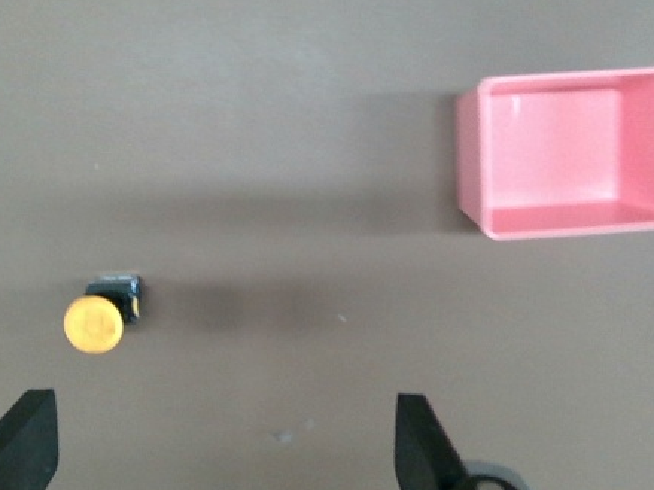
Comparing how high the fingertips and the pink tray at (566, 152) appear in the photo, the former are lower.
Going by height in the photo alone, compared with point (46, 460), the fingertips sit higher.
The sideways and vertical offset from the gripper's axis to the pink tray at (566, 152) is 25 centimetres to the right and 6 centimetres up.
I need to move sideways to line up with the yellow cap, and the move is 10 centimetres to the left.
